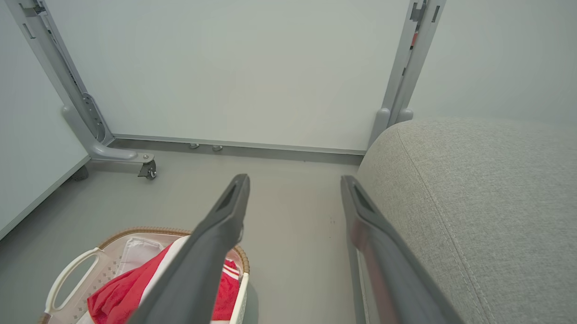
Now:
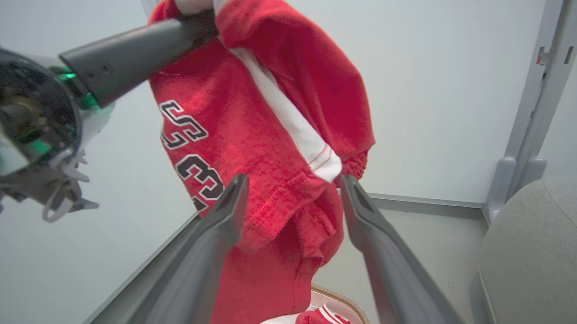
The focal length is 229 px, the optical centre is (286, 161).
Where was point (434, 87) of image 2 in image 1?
[325, 36]
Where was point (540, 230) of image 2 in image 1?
[386, 164]
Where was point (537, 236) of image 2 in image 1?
[383, 169]
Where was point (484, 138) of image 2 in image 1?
[366, 90]
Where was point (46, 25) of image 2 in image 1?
out of view
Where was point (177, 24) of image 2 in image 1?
moved
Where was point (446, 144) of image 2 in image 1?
[335, 95]
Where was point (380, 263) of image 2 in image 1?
on the gripper
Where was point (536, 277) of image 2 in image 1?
[379, 202]
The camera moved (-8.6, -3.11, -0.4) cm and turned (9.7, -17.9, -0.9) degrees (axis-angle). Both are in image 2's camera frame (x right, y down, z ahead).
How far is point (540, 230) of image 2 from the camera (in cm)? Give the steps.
Match in image 1: (386, 164)
Lens distortion: too large to triangulate
Estimated depth ≈ 30.6 cm
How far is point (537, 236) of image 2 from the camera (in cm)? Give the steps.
Match in image 1: (383, 169)
Lens distortion: too large to triangulate
Estimated depth ≈ 30.6 cm
